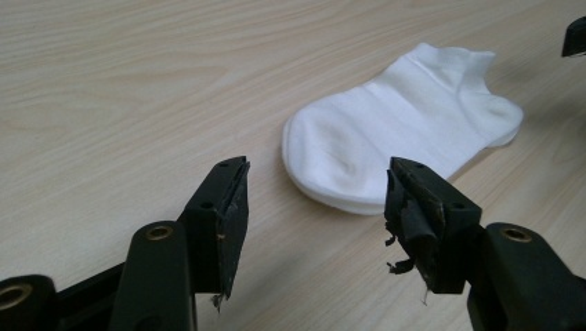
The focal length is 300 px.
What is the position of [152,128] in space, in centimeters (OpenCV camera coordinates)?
(-7.4, -1.9, 15.9)

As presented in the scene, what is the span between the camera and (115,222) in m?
0.130

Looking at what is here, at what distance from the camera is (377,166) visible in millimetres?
162

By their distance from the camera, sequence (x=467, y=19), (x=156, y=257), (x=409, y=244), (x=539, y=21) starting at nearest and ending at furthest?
(x=156, y=257) → (x=409, y=244) → (x=467, y=19) → (x=539, y=21)

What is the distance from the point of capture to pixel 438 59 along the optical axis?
214 millimetres

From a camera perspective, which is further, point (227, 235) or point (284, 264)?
point (284, 264)

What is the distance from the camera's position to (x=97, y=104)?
0.160 metres

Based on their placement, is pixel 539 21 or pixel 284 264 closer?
pixel 284 264

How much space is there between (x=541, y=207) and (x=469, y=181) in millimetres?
49

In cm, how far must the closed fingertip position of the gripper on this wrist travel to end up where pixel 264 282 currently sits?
5.3

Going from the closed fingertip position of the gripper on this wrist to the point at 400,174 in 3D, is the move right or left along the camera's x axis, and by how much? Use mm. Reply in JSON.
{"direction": "right", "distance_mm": 23}

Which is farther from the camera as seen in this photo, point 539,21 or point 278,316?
point 539,21

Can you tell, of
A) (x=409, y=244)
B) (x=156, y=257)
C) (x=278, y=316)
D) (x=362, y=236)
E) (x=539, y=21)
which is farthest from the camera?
(x=539, y=21)

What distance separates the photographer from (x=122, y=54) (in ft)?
0.597

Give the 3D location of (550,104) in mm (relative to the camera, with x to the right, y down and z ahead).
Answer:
(221, -52, 252)

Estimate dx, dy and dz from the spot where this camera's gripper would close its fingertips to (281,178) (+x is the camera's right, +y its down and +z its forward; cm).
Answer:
(-1.6, 0.1, 4.7)

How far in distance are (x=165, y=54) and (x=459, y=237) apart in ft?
0.625

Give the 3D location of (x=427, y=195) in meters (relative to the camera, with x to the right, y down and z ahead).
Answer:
(0.036, 0.008, 0.079)

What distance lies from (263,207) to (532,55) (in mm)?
316

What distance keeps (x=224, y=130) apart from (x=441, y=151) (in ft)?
0.434

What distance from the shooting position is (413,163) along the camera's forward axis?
3.76 inches

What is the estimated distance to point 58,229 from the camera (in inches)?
4.88

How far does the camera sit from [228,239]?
78 mm

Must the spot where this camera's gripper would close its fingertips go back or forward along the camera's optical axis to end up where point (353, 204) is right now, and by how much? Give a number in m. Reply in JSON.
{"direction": "forward", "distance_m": 0.036}

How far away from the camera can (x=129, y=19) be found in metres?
0.199

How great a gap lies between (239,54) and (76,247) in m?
0.147

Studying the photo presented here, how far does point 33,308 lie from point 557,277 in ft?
0.313
